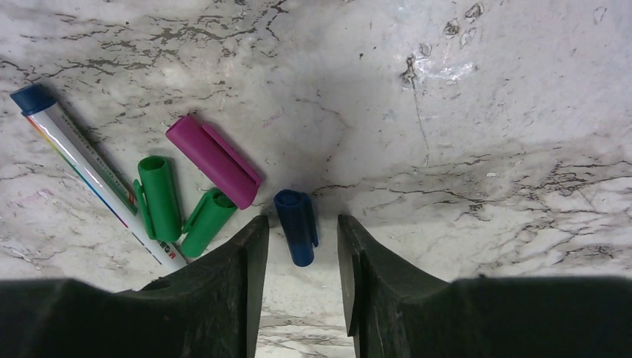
In reality, the blue cap at column 296, row 225 is 1.5 cm wide.
The blue cap at column 296, row 225 is at a depth of 13.7 cm.
The breadth of the magenta cap at column 212, row 160 is about 1.4 cm.
End to end, the magenta cap at column 212, row 160 spans about 4.0 cm.
